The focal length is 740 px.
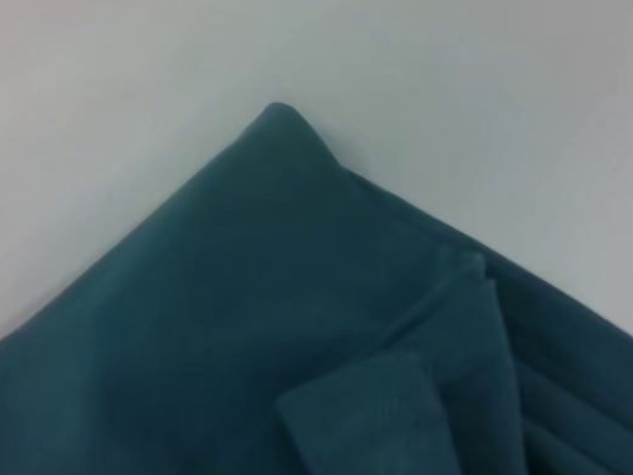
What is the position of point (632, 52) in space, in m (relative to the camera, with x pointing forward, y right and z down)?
(0.325, 0.135, -0.079)

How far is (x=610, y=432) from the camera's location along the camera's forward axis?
0.794 feet

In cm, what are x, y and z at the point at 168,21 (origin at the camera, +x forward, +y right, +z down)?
(37.0, -7.3, -10.7)

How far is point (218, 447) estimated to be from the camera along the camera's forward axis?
24.5 centimetres

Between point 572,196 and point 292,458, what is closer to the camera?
point 292,458

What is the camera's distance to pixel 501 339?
9.93 inches

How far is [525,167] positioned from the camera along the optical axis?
30.1 cm

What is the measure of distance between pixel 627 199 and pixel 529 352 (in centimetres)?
7.6

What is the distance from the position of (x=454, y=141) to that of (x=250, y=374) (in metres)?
0.130

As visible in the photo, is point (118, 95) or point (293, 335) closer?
point (293, 335)

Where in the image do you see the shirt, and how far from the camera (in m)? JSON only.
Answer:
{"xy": [243, 324], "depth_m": 0.269}

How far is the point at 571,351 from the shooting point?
0.854 feet

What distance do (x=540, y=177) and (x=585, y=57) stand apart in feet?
0.218

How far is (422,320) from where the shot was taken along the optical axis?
0.265 m

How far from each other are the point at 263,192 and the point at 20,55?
15.8 centimetres

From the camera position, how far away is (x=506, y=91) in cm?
32.2

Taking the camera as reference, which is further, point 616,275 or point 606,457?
point 616,275

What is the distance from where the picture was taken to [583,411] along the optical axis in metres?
0.247
